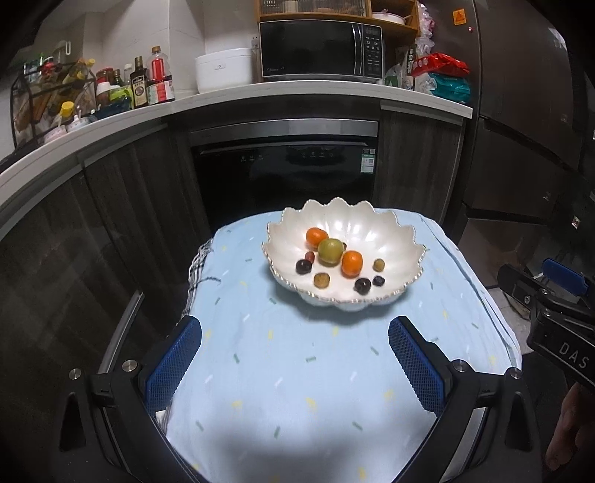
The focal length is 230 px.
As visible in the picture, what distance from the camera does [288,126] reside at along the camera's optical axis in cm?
57.7

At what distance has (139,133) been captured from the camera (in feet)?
1.328

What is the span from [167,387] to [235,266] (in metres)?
0.361

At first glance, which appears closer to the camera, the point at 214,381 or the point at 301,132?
the point at 214,381

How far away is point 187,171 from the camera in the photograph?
654 mm

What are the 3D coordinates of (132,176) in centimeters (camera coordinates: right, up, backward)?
(-37.5, 17.5, -40.8)

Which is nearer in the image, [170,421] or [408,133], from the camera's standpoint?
[170,421]

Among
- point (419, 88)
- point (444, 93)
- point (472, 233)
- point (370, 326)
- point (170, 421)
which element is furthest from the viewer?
point (472, 233)

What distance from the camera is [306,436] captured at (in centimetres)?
19.6

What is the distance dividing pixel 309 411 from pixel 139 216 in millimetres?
527

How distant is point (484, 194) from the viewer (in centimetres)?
56.4

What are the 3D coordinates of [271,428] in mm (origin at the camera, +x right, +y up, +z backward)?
(-27, -202, -205)

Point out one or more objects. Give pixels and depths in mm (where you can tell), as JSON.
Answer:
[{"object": "microwave", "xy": [320, 49]}, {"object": "light blue cloth", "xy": [297, 357], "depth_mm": 283}, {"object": "white scalloped bowl", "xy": [389, 237], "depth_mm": 426}, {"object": "green fruit", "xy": [330, 251], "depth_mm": 388}, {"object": "built-in oven", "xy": [285, 174], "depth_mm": 677}]

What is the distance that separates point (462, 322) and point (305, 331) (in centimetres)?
26.0

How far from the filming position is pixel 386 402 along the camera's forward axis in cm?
22.0

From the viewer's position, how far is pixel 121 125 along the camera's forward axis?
0.316 metres

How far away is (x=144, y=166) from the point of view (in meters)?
0.450

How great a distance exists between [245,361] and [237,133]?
1.942 ft
